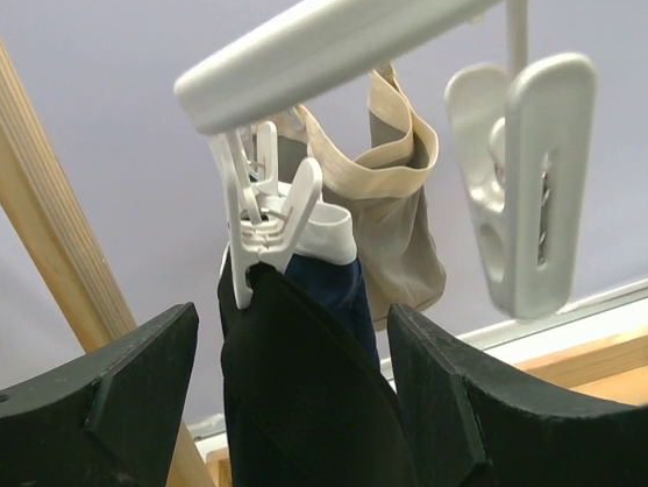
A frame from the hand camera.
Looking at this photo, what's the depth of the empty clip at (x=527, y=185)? 0.084 meters, roughly.
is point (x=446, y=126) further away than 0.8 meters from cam no
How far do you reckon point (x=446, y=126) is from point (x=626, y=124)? Best guess: 0.258 meters.
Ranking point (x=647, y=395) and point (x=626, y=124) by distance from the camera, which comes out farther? Point (x=626, y=124) is the farther one.
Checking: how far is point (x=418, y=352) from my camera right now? It's 0.108 meters away.
